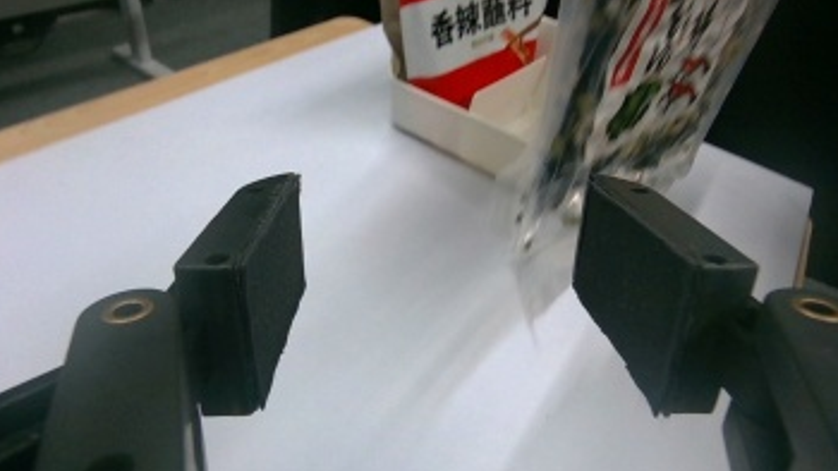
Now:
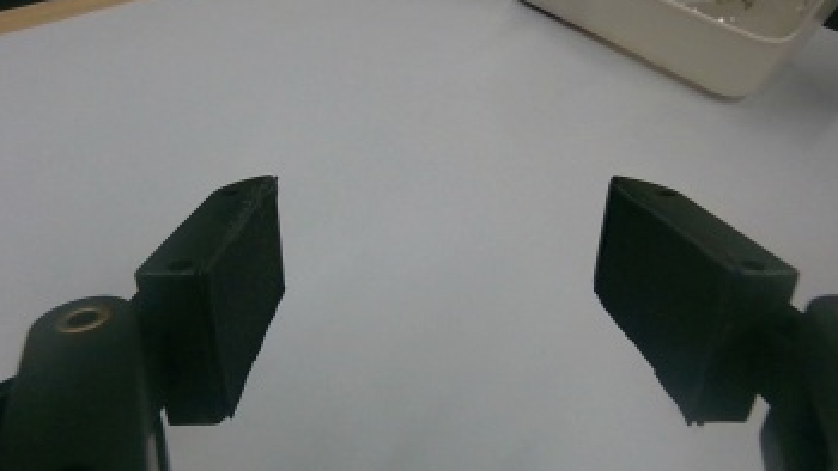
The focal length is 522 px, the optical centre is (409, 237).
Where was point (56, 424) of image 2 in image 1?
on the gripper
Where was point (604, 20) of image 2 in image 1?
[474, 151]
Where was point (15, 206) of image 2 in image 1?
out of view
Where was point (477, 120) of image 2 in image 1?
[351, 279]
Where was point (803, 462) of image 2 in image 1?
on the gripper
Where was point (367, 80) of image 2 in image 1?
hidden
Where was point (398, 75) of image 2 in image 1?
hidden
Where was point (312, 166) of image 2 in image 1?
hidden
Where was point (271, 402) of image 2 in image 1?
out of view
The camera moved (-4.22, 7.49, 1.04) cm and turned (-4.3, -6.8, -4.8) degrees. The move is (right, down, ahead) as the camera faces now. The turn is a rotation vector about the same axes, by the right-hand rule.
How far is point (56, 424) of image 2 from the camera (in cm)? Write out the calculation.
Match in image 1: it moves with the camera, so can't triangulate
Depth ≈ 5.5 cm
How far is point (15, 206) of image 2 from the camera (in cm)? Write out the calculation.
Match in image 1: out of view, so can't triangulate
Depth ≈ 24.3 cm
